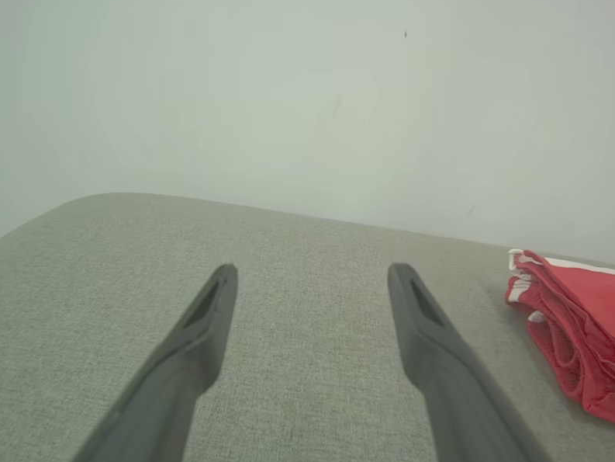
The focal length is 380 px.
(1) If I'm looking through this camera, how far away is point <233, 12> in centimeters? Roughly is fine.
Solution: 58
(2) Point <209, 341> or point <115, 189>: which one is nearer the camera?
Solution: point <209, 341>
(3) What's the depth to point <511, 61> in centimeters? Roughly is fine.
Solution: 58
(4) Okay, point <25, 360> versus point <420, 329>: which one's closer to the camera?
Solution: point <420, 329>
